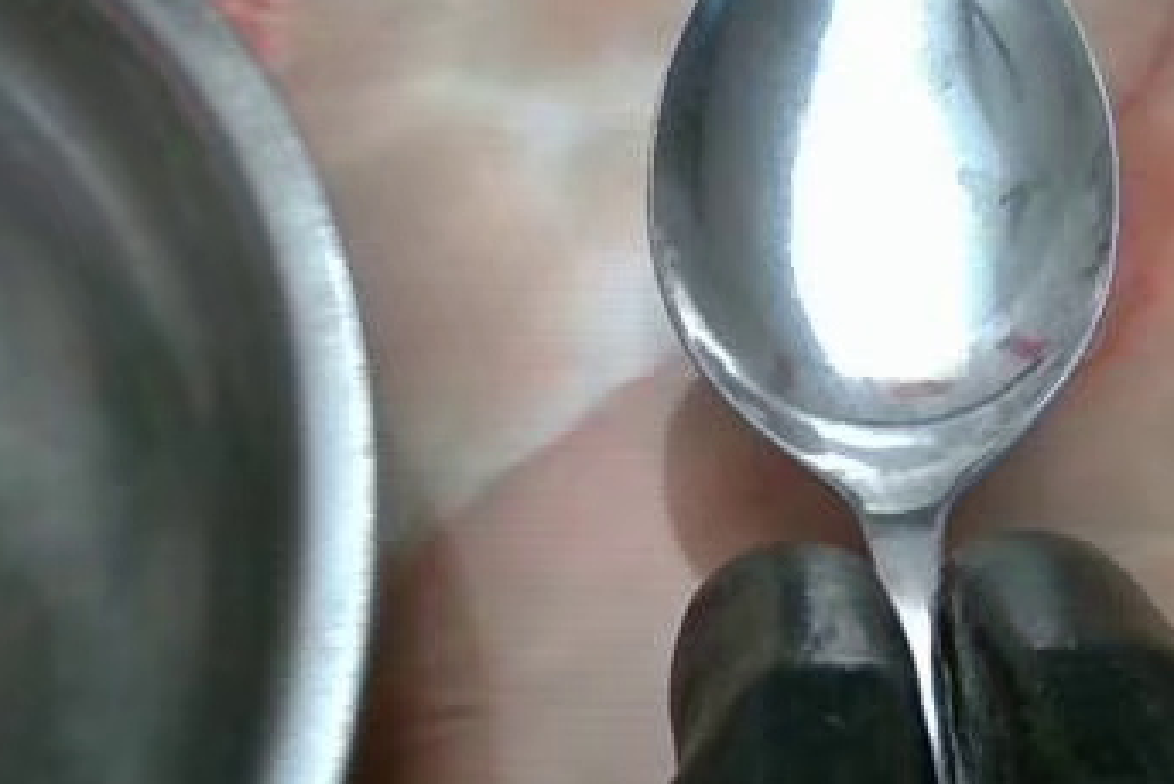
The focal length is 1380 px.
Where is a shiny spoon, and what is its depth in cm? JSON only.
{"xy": [888, 200], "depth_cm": 11.2}
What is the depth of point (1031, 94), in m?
0.110
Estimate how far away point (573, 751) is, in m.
0.107
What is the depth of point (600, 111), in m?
0.150
